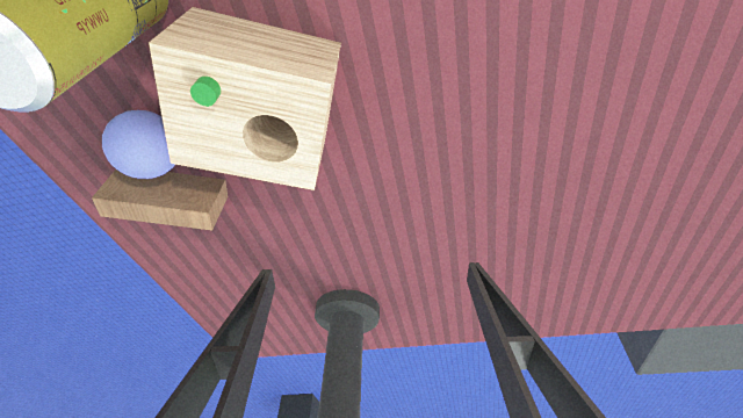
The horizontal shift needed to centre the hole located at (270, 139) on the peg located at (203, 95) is 5 cm.
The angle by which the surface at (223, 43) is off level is 90°.
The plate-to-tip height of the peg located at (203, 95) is 1 cm.
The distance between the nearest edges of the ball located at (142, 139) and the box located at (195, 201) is 2 cm.
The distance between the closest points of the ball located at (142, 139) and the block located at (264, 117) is 2 cm.
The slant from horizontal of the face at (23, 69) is 0°.
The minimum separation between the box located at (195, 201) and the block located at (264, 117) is 7 cm.
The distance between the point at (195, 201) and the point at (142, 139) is 8 cm.
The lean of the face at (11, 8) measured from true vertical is 0°.
